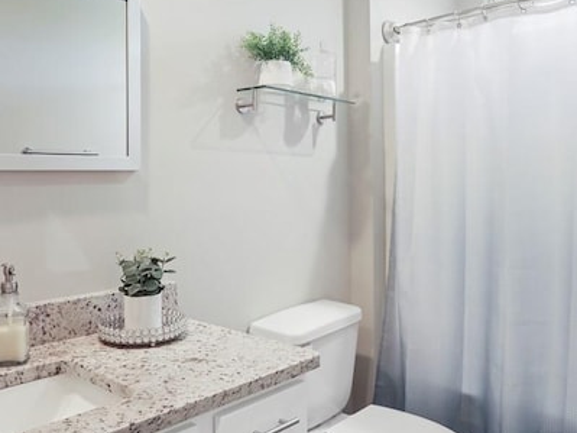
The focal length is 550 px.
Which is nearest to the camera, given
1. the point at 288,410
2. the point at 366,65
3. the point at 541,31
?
the point at 288,410

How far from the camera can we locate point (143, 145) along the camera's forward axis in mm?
1539

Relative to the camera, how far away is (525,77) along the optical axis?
1904 millimetres

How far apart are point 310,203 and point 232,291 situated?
51 cm

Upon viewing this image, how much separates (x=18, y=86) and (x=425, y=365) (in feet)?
5.62

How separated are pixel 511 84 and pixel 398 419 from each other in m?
1.22

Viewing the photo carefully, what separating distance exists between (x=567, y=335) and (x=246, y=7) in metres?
1.53

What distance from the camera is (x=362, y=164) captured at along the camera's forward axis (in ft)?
7.53

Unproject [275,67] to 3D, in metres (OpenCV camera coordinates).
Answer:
(-0.04, -0.49, 1.80)

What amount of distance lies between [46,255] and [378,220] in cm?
135

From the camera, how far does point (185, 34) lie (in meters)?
1.63

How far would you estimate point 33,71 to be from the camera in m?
1.30

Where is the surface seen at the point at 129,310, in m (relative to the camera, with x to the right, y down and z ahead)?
(-0.38, 0.23, 1.33)

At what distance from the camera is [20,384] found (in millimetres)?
1159

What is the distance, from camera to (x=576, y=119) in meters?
1.81

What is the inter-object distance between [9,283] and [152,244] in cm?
45

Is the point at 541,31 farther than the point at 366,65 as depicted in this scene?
No

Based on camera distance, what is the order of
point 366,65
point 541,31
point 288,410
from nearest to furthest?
point 288,410, point 541,31, point 366,65

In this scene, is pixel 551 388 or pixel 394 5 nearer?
pixel 551 388

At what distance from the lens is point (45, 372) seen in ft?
3.92

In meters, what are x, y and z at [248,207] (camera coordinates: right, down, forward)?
(-0.14, -0.03, 1.87)

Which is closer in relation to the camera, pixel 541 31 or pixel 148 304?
pixel 148 304

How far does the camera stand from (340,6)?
225cm
